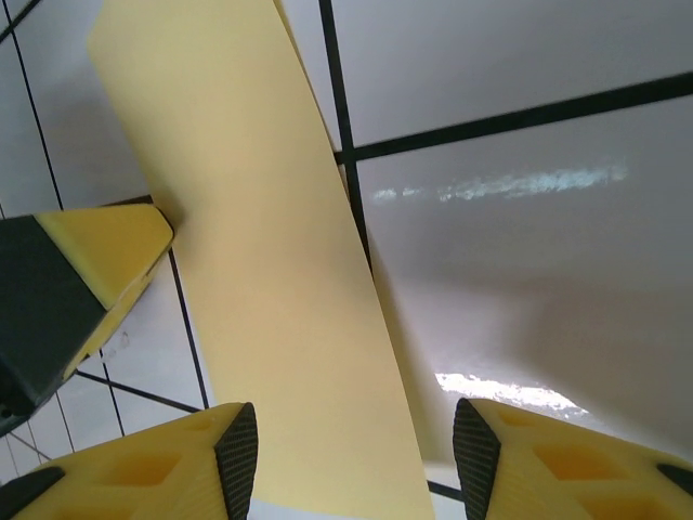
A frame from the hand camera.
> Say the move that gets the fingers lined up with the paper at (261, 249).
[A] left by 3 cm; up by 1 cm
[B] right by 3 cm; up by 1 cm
A
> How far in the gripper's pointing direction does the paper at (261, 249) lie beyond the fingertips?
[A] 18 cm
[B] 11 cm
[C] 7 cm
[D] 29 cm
C
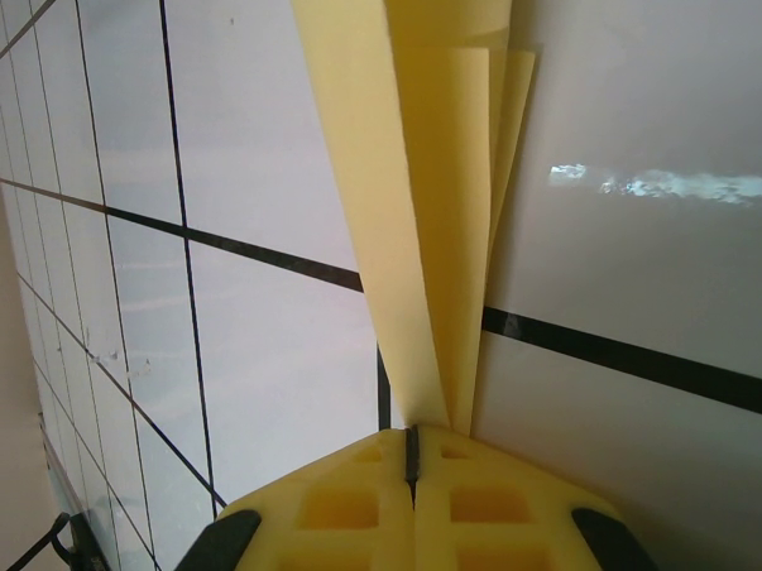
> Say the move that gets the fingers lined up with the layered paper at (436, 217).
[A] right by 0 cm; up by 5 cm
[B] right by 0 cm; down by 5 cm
A
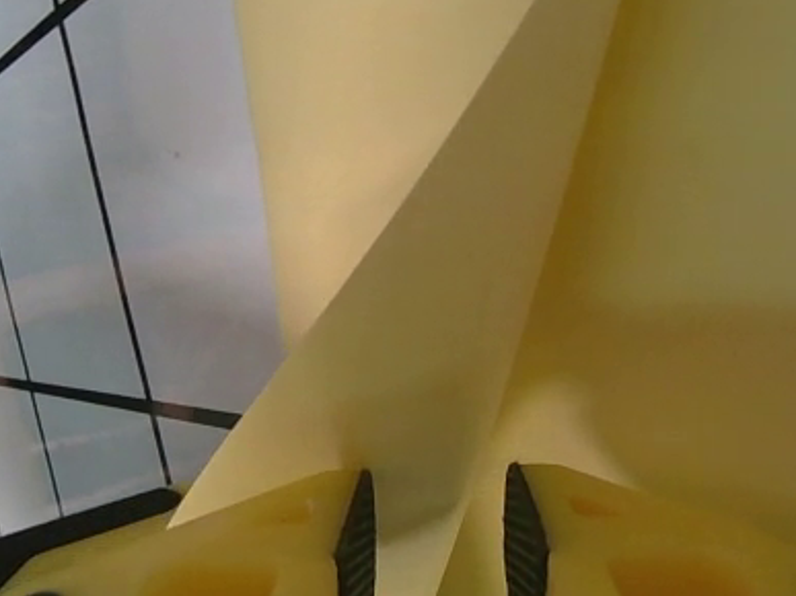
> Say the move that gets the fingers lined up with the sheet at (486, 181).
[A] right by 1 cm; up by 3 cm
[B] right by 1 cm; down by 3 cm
A
